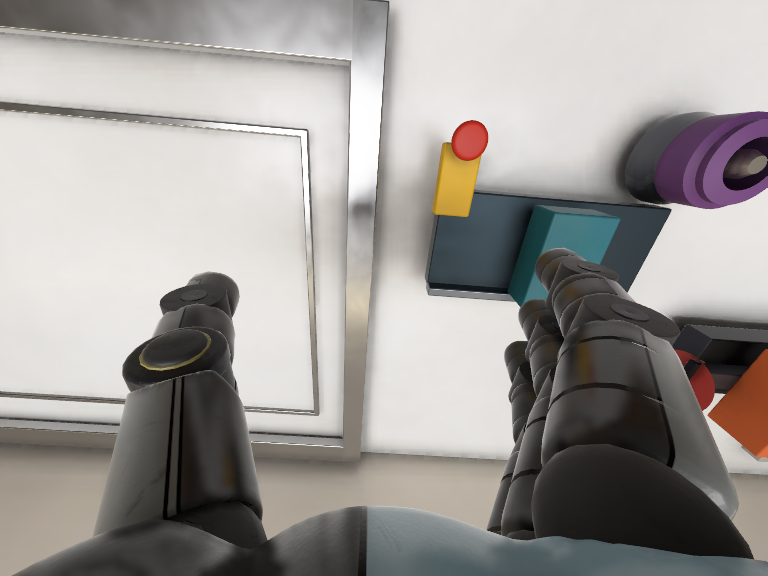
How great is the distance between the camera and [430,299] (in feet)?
1.148

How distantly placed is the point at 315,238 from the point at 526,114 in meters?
0.243

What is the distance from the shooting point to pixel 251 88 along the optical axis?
0.252 meters

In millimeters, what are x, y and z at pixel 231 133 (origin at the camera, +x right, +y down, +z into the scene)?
(-148, -149, 269)

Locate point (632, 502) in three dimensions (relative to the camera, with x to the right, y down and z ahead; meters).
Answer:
(0.032, 0.028, 0.036)

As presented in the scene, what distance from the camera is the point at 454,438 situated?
472 millimetres

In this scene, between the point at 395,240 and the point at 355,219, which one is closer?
the point at 355,219

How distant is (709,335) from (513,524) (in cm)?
42.0

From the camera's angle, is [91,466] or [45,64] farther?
[91,466]

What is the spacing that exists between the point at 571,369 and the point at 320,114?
28.7 cm

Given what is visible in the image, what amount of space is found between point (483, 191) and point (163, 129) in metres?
0.314

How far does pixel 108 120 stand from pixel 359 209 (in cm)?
24.8

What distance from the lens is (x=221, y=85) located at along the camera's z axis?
0.825ft

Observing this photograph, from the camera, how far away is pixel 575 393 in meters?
0.057

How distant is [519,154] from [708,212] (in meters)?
0.223

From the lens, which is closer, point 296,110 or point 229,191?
point 296,110

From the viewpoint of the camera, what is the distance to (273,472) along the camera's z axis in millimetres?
447

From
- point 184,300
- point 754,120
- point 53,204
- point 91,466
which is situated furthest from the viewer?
point 91,466

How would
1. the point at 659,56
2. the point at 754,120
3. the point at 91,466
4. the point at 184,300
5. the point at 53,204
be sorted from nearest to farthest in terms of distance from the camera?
the point at 184,300
the point at 754,120
the point at 659,56
the point at 53,204
the point at 91,466

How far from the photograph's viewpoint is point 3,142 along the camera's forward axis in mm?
274

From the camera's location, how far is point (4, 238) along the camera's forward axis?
1.044 feet

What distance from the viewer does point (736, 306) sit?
1.153ft

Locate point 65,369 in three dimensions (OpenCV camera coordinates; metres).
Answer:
(-0.468, 0.120, 0.408)
